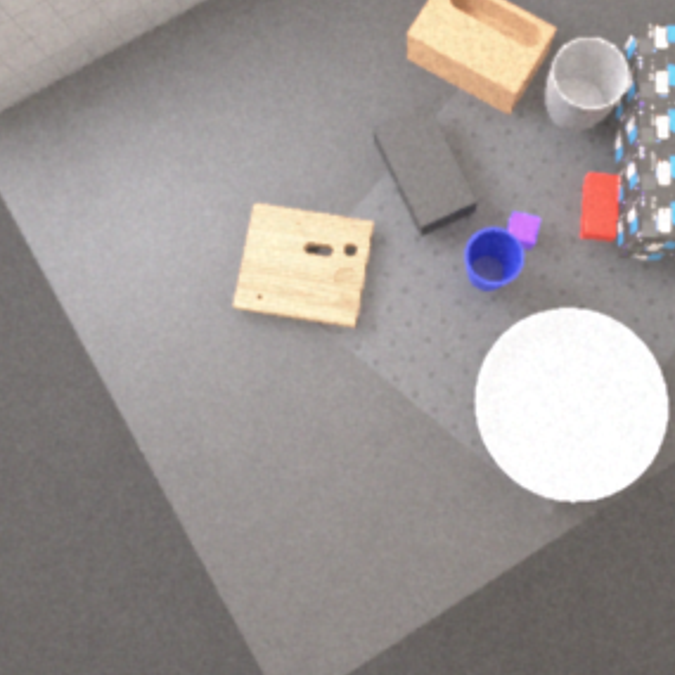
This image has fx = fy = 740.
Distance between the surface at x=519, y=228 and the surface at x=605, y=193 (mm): 114 millimetres
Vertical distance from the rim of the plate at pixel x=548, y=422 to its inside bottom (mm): 26 millimetres
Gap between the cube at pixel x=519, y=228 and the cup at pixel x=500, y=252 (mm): 15 millimetres
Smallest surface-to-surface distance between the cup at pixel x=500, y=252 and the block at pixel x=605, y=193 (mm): 96 millimetres
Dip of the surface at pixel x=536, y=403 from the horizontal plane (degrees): 0°
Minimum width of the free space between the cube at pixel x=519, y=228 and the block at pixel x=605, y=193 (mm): 55 millimetres
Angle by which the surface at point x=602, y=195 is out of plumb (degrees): 90°
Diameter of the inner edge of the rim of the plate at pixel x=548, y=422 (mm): 208 millimetres
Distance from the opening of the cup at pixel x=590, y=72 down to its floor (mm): 78 millimetres
